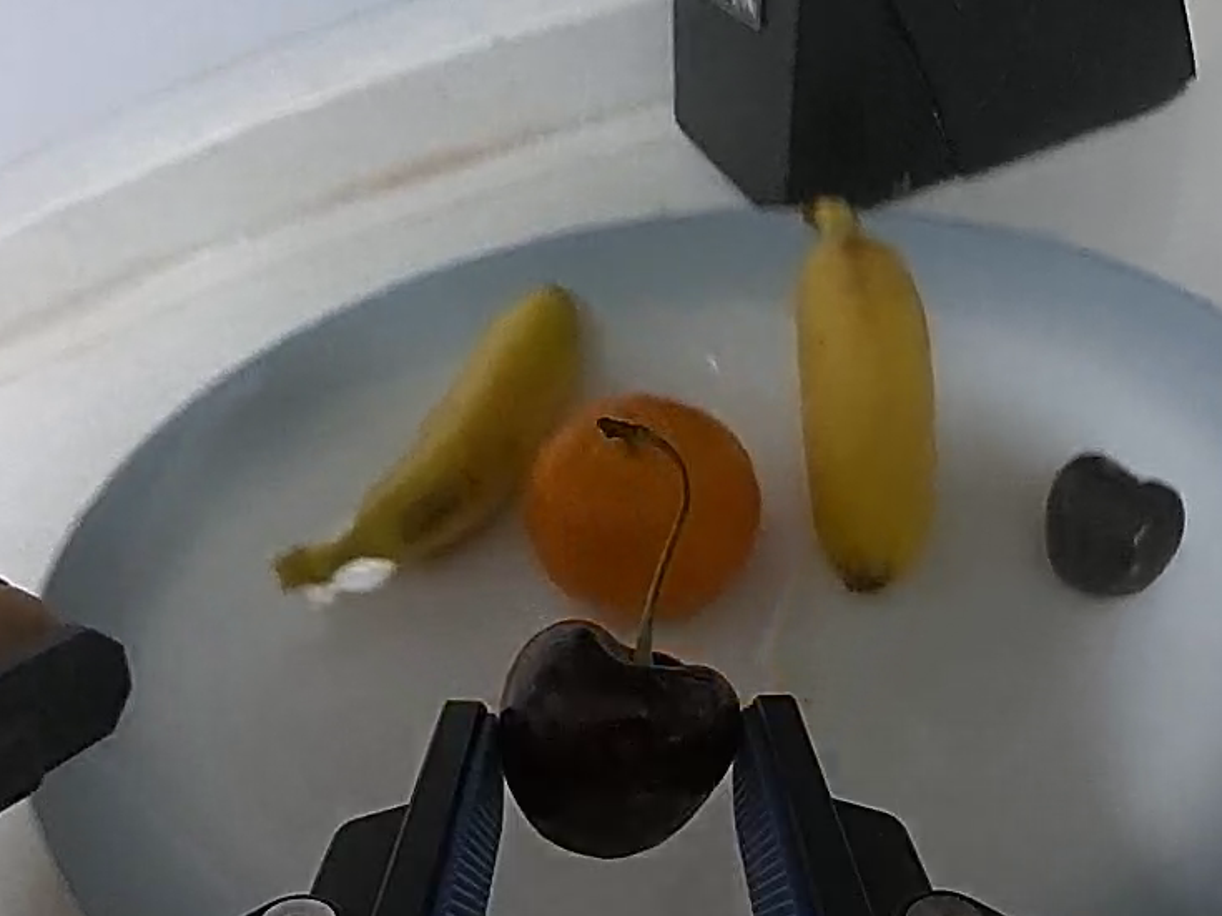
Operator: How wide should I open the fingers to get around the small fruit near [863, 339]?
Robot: 0.029 m
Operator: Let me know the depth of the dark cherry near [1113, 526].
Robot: 0.185 m
